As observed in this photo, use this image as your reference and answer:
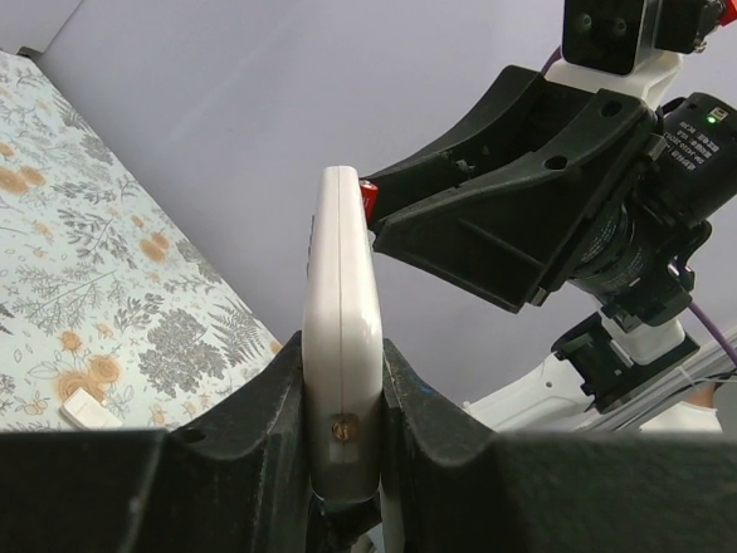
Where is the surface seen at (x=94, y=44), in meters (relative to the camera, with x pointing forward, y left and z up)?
(0.766, 0.435, 0.369)

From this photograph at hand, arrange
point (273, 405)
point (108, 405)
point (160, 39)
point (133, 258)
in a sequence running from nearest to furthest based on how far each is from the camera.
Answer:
point (273, 405) < point (108, 405) < point (133, 258) < point (160, 39)

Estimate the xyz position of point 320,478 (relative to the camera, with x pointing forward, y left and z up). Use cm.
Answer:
(10.3, 1.0, -4.3)

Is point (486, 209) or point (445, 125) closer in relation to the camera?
point (486, 209)

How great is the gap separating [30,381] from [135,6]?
634 mm

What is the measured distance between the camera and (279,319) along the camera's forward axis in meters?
0.817

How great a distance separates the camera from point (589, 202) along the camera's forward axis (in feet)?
0.694

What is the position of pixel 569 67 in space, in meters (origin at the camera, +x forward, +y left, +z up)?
(0.245, -0.098, 0.103)

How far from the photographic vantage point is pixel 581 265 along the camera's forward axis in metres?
0.263

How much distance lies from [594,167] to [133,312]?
1.597 feet

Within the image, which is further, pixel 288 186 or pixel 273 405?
pixel 288 186

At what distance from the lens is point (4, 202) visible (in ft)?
1.573

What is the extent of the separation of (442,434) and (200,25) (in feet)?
2.722

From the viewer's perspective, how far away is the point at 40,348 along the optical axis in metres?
0.400

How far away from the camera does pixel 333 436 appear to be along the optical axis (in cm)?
10.0

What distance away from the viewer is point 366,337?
9.8 cm

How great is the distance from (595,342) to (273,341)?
0.452 meters

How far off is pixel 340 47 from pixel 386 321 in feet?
1.403

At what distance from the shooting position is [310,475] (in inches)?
3.79

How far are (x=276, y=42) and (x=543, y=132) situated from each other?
0.621m

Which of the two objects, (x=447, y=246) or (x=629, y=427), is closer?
(x=447, y=246)

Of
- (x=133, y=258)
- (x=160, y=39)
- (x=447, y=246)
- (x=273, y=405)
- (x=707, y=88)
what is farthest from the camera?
(x=160, y=39)

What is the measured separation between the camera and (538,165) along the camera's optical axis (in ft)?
0.663
